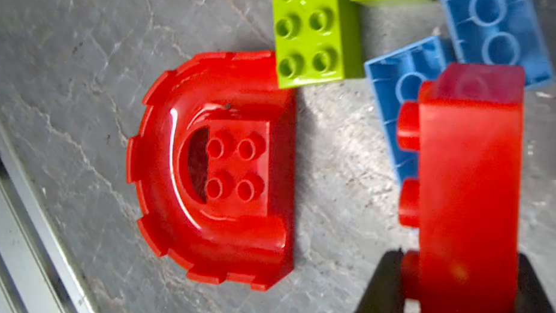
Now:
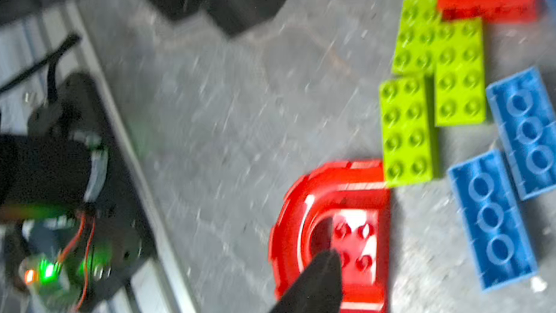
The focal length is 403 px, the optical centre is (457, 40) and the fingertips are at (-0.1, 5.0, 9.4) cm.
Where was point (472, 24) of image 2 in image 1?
out of view
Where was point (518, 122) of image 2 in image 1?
out of view
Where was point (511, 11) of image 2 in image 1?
out of view
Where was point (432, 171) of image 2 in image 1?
[345, 67]
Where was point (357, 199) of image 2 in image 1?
[244, 105]
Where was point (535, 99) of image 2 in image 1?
out of view
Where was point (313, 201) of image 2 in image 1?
[184, 106]
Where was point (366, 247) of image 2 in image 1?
[255, 168]
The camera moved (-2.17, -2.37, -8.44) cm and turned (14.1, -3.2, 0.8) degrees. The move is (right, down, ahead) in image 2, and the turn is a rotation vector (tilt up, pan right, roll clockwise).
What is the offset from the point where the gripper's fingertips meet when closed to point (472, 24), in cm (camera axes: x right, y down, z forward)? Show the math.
In image 1: out of view, so can't triangulate
Depth: about 26.2 cm
Right of the camera: about 0.9 cm
Down from the camera: about -0.9 cm
Offset = (right, down, depth) - fingertips = (0.9, -0.9, 26.2) - (-0.1, 5.0, 9.4) = (1.0, -5.9, 16.8) cm
Between the fingers? no
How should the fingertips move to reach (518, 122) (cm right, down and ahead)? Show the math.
In image 1: out of view, so can't triangulate
Depth: about 24.4 cm
Right of the camera: about 3.7 cm
Down from the camera: about 4.7 cm
Offset = (right, down, depth) - fingertips = (3.7, 4.7, 24.4) - (-0.1, 5.0, 9.4) = (3.8, -0.3, 15.0) cm
Between the fingers? no
